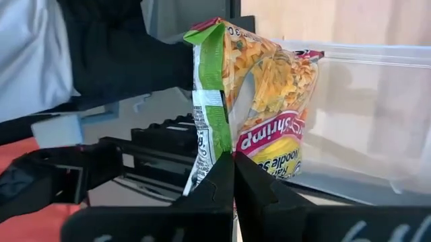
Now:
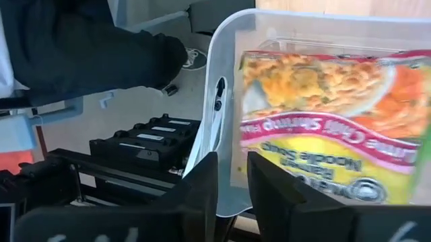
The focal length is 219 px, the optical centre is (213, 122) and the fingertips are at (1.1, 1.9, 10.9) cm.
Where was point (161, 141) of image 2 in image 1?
[186, 131]
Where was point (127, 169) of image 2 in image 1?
[161, 149]
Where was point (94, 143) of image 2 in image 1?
[135, 131]
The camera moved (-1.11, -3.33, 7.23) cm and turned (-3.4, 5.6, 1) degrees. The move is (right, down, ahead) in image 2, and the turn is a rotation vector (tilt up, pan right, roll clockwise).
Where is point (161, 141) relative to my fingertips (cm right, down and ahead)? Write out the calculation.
In image 1: (186, 131)
Lens distortion: small
Without the rotation = (186, 131) rotated by (3.4, -5.6, -1) degrees = (164, 119)
Shift in y = 119 - 141 = -22 px
Pixels from centre = 119 - 122 = -3 px
Depth = (focal length · move down - pixels from centre · move ahead) / shift = (219 · (-3.33) - (-3) · 7.23) / (-22) = (-729.27 - (-21.69)) / (-22) = -707.58 / (-22) = 32.2 cm
Right of the camera = (x - centre x) · depth / focal length = (161 - 213) · 32.2 / 219 = -7.6 cm
Down from the camera = (y - centre y) · depth / focal length = (141 - 122) · 32.2 / 219 = 2.8 cm
Offset = (right, down, depth) - fingertips = (-7.6, 2.8, 32.2) - (1.1, 1.9, 10.9) = (-8.7, 0.9, 21.3) cm
Between the fingers? no
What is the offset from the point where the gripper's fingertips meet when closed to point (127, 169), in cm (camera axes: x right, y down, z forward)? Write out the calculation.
In image 1: (161, 149)
Lens distortion: small
Without the rotation = (161, 149) rotated by (3.4, -5.6, -1) degrees = (139, 138)
Shift in y = 138 - 169 = -31 px
Pixels from centre = 138 - 122 = 16 px
Depth = (focal length · move down - pixels from centre · move ahead) / shift = (219 · (-3.33) - 16 · 7.23) / (-31) = (-729.27 - 115.68) / (-31) = -844.95 / (-31) = 27.3 cm
Right of the camera = (x - centre x) · depth / focal length = (127 - 213) · 27.3 / 219 = -10.7 cm
Down from the camera = (y - centre y) · depth / focal length = (169 - 122) · 27.3 / 219 = 5.9 cm
Offset = (right, down, depth) - fingertips = (-10.7, 5.9, 27.3) - (1.1, 1.9, 10.9) = (-11.8, 4.0, 16.4) cm
Between the fingers? no
